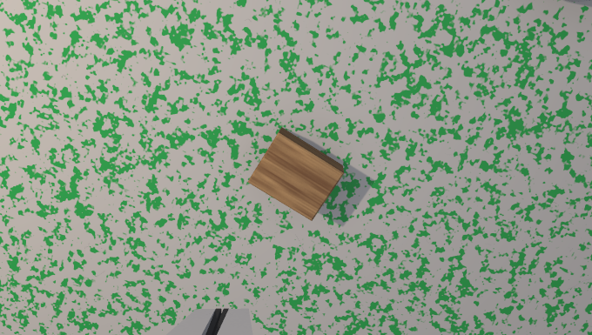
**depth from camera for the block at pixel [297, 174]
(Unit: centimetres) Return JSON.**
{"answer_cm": 30.9}

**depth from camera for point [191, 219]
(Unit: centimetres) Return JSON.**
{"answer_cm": 34.9}

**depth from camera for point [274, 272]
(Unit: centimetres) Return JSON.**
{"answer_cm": 35.6}

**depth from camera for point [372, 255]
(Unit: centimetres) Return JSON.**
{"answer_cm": 34.8}

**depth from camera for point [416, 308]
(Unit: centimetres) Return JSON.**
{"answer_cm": 35.7}

